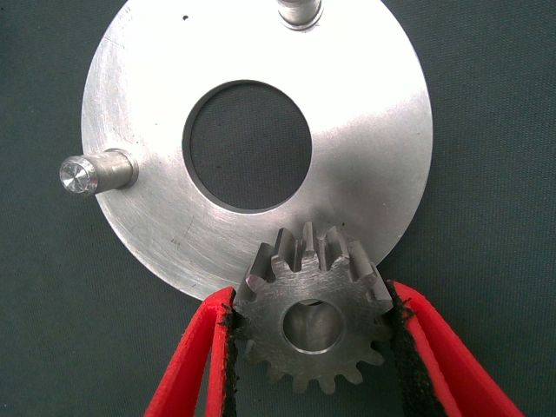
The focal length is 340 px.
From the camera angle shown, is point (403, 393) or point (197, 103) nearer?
point (403, 393)

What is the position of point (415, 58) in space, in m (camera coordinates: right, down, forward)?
(0.046, -0.053, 0.112)

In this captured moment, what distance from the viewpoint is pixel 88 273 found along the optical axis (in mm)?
156

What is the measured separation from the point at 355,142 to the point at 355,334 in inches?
2.64

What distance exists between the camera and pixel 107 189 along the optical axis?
0.121 m

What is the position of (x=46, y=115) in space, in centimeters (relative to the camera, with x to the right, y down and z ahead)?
(-9.9, -4.2, 14.0)

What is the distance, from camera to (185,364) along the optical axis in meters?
0.071

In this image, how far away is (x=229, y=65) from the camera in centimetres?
12.0

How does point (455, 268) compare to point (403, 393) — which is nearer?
point (403, 393)

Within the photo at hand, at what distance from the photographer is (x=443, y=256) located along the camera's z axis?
0.438ft

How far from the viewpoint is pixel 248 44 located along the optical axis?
117 mm

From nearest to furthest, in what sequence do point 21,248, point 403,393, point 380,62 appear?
point 403,393 → point 380,62 → point 21,248

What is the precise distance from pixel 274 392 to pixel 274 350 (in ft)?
0.290

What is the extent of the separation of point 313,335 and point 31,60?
15.4cm

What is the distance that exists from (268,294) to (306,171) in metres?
0.061

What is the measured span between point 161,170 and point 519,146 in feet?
0.444

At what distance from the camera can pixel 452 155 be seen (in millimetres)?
124

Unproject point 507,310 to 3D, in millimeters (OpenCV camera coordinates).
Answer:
(94, 39, 136)

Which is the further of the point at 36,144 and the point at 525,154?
the point at 36,144

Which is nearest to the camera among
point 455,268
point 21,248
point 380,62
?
point 380,62

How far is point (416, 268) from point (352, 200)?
4.1 centimetres

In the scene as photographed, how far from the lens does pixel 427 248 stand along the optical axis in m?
0.133

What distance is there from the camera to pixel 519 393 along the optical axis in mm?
144
